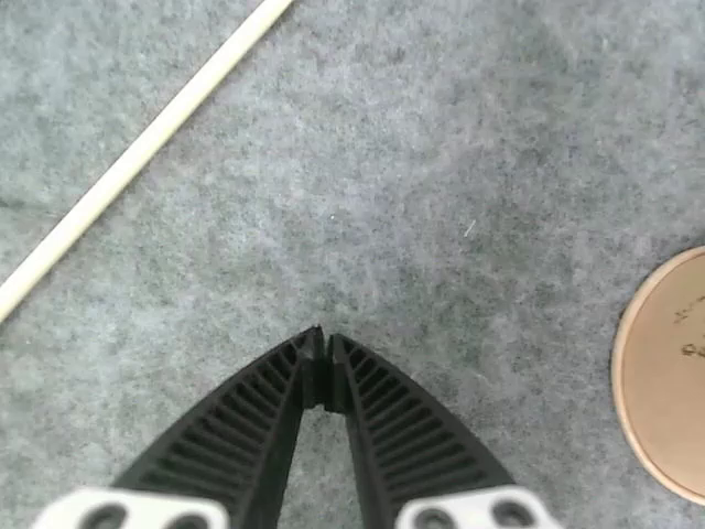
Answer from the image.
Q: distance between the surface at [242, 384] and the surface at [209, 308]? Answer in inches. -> Around 1.9 inches.
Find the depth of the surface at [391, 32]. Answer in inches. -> Around 6.1 inches.
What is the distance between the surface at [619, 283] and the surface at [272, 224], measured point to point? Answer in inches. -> Around 4.2 inches.
